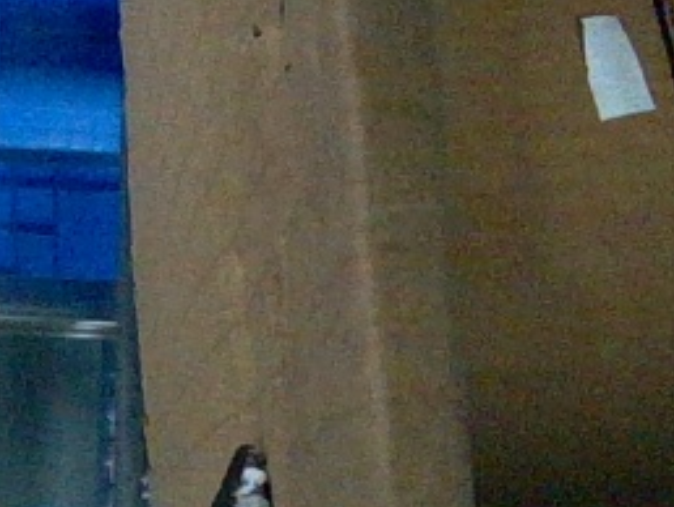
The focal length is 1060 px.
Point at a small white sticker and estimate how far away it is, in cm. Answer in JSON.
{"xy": [609, 56], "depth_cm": 27.3}
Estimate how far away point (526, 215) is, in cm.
25.9
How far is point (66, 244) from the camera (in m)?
0.76
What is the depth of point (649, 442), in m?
0.24
